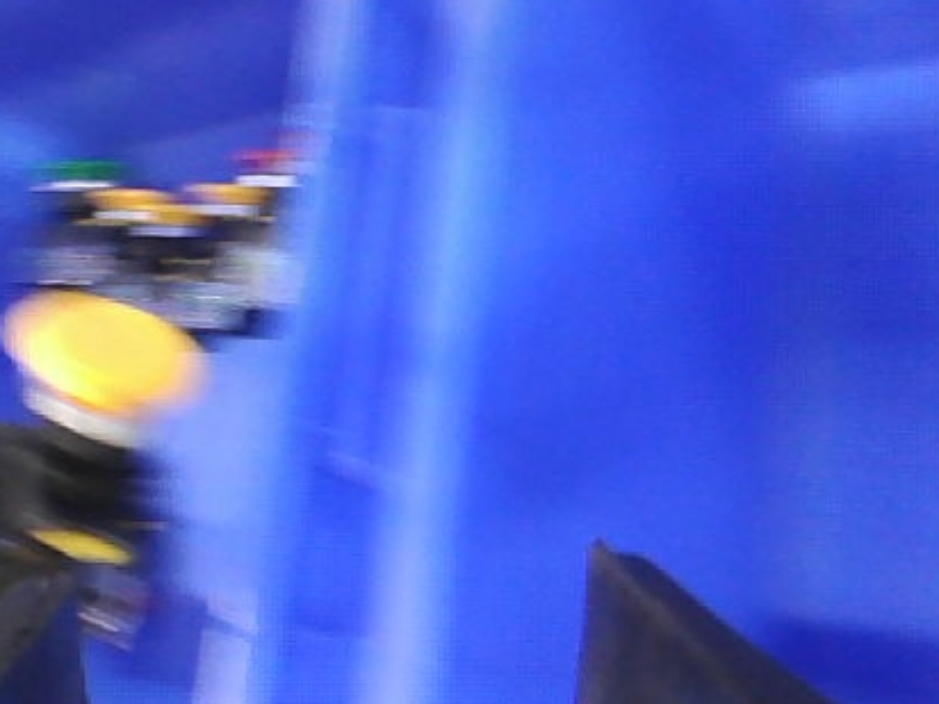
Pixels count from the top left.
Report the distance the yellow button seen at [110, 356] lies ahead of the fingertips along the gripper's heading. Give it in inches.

Approximately 5.2 in.

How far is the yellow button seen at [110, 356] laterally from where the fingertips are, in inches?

1.9 in to the left, more or less.

